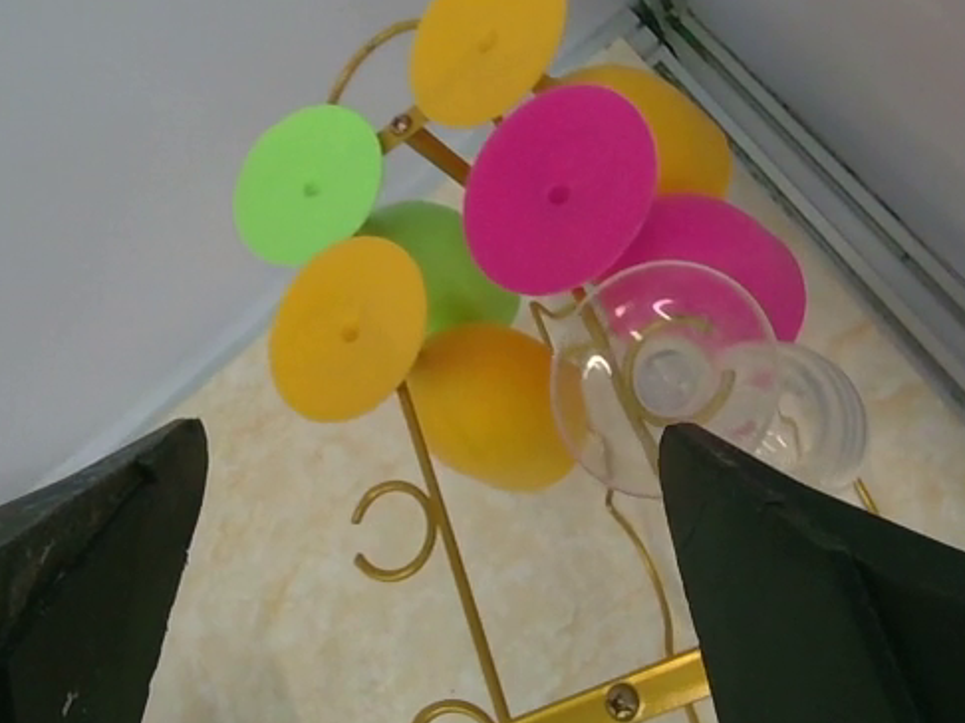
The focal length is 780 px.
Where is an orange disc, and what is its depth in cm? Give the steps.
Location: (350, 320)
Edge pixels: (296, 408), (402, 249)
Size in the image = sqrt((402 - 296)^2 + (408 - 249)^2) = 191 px
Real size: about 7.3 cm
Distance from the camera = focal length * real size / size in the image = 780 * 7.3 / 191 = 29.8 cm
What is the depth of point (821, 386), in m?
0.29
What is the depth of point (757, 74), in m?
0.64
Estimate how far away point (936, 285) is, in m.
0.53
